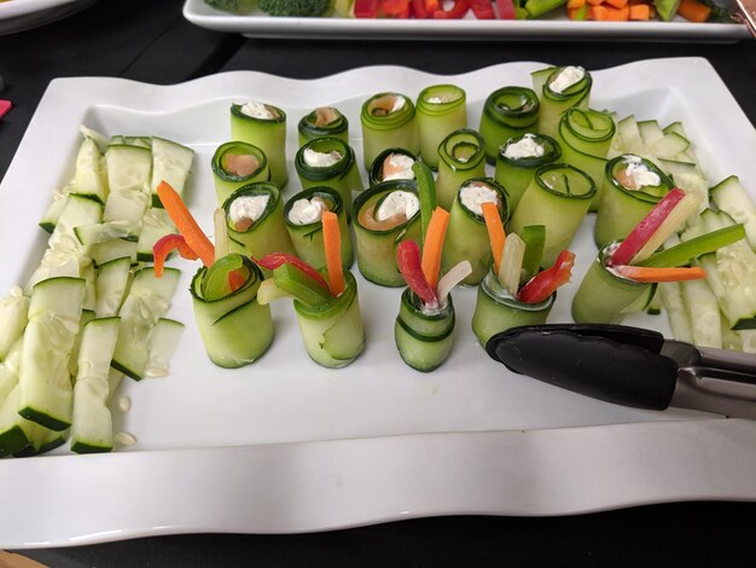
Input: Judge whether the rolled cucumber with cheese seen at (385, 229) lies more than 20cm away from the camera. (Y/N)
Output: Y
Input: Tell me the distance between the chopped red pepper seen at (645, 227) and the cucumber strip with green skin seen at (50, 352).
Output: about 27.5cm
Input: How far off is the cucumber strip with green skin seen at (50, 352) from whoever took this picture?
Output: about 34.5cm
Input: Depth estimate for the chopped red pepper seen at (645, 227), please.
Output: about 33.3cm
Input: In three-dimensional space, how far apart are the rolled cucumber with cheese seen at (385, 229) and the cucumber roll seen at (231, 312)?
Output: about 9.3cm
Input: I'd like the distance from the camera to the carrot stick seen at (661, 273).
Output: about 33.7cm
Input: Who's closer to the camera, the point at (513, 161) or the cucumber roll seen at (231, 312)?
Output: the cucumber roll seen at (231, 312)
